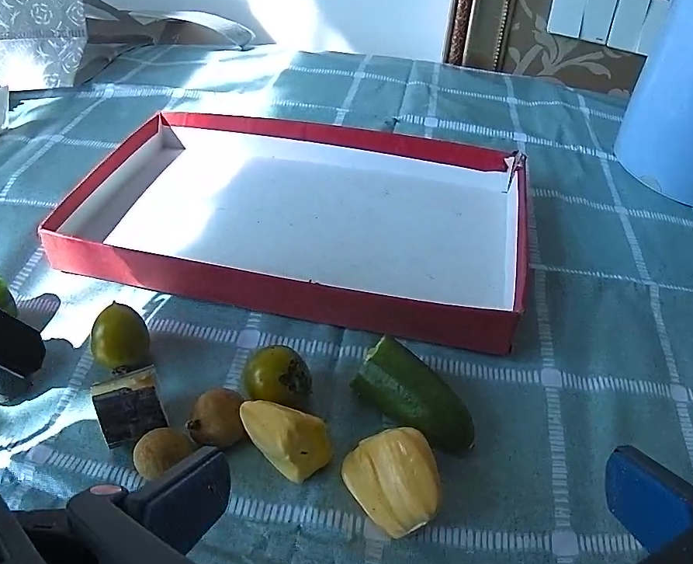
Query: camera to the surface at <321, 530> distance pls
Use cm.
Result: Close to 24.8 centimetres.
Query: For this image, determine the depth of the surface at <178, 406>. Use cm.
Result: I'd say 29.9 centimetres.
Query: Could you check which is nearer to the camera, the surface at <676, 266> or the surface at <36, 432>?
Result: That would be the surface at <36, 432>.
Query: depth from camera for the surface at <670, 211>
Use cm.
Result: Its depth is about 47.9 centimetres.
